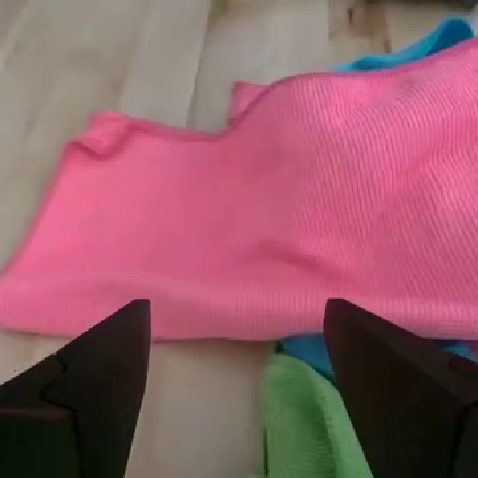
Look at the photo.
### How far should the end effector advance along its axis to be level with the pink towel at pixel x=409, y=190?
Roughly 77 mm.

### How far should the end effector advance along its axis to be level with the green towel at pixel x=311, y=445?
Roughly 22 mm.

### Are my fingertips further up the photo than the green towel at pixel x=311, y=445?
Yes.

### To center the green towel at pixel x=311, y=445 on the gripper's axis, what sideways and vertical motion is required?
Right by 28 mm, down by 66 mm.

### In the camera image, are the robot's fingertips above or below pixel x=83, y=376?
Above.

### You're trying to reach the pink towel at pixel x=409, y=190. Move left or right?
Right.

